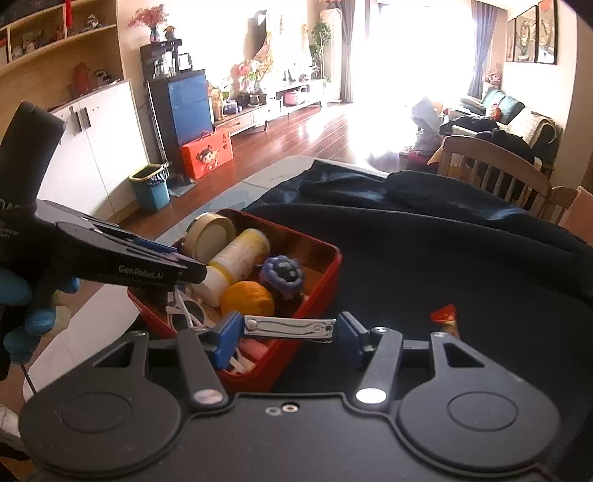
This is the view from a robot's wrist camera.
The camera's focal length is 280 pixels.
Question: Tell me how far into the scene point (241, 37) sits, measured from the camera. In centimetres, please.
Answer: 241.5 cm

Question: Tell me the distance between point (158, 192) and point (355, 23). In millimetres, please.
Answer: 4142 mm

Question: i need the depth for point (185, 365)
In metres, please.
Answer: 0.069 m

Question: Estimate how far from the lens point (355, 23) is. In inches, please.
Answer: 127.3 in

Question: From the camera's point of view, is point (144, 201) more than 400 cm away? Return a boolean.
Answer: False

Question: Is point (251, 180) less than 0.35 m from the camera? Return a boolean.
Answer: False

